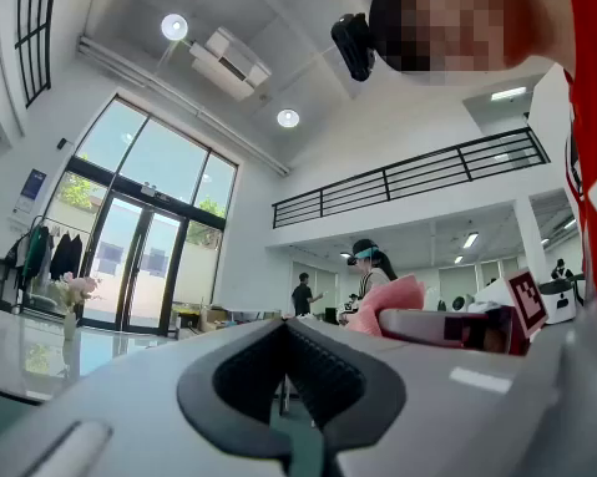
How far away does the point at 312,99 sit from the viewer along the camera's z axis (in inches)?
163.78

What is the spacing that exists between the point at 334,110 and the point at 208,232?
15.029 ft

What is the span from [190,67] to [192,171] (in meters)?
2.541

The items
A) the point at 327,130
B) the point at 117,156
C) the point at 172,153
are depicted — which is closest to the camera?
the point at 117,156

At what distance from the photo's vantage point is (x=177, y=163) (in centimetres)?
346.5

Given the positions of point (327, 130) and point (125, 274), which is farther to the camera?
point (327, 130)

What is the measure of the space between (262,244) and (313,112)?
3.877m

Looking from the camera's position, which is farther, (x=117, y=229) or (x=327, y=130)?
(x=327, y=130)

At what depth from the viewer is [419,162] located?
316.0 centimetres

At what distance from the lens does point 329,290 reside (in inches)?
283.74

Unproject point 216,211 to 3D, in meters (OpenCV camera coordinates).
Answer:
(-1.943, -0.640, 4.167)

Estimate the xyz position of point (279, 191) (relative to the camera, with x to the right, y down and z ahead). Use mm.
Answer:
(-543, -1392, 5376)

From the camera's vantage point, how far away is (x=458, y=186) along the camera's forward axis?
8.466ft

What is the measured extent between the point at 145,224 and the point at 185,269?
1177mm

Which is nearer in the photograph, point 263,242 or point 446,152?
point 446,152

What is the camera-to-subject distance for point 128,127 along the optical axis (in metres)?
2.543

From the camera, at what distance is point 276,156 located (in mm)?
5393

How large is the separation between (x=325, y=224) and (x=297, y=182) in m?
1.713

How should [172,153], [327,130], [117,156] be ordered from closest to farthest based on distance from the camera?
[117,156], [172,153], [327,130]

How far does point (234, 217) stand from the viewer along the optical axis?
167.07 inches

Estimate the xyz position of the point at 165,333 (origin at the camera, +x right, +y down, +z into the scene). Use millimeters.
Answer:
(-2442, 1821, 2849)

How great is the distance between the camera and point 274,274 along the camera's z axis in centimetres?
503.8

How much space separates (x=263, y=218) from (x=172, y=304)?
9.846 feet
